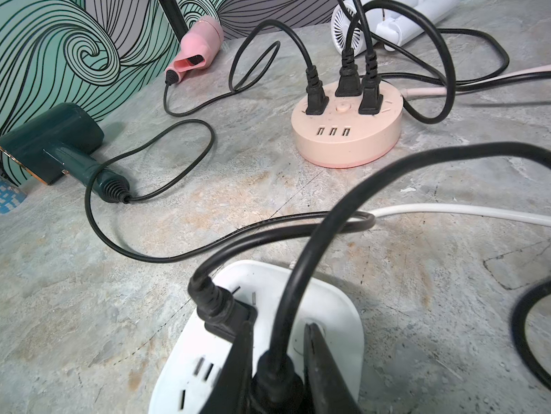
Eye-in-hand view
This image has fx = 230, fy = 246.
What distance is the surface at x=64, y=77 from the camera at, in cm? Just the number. 48.7
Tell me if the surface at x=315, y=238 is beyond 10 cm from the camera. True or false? False.
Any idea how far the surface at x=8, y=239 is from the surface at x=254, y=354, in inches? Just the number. 15.3
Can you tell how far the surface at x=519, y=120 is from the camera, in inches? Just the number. 8.0
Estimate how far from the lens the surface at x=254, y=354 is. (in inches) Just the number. 4.7
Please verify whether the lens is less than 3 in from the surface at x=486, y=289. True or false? False.
